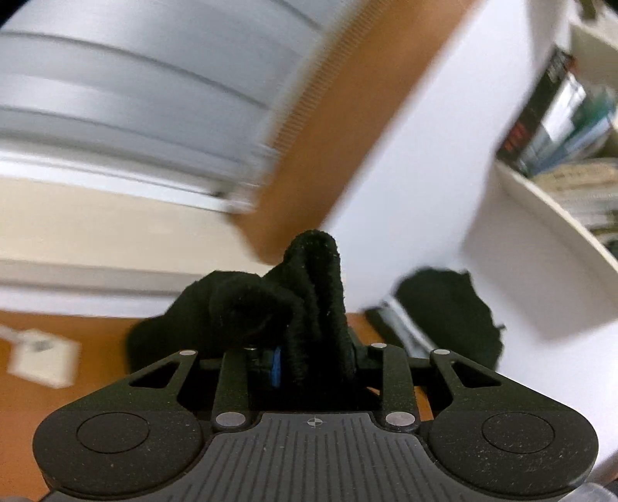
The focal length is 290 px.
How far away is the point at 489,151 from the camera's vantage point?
0.486 metres

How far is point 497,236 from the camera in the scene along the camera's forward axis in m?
0.702

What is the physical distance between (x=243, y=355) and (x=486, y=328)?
2.235 ft

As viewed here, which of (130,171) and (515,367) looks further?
(515,367)

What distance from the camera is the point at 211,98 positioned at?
0.831 feet

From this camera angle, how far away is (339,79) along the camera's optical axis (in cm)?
26.0

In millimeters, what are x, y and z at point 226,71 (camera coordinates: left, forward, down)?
(92, 239, -199)

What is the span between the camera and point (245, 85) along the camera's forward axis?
262 millimetres

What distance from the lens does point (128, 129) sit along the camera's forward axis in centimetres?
22.4

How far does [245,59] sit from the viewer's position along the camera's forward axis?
239 mm

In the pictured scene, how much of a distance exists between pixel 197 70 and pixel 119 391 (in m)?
0.287

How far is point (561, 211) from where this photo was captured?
0.416 metres

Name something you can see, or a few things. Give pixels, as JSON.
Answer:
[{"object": "bookshelf", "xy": [559, 128]}, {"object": "wooden table", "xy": [46, 393]}, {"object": "small white box", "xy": [42, 363]}, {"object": "black knitted garment", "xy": [270, 309]}]

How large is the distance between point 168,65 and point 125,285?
0.697 feet

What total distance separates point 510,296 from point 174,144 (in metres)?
0.828

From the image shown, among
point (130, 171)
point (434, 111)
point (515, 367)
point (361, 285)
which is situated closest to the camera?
point (130, 171)

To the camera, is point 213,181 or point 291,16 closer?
point 291,16

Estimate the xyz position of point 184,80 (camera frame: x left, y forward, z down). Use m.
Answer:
(0.130, 0.222, -0.184)
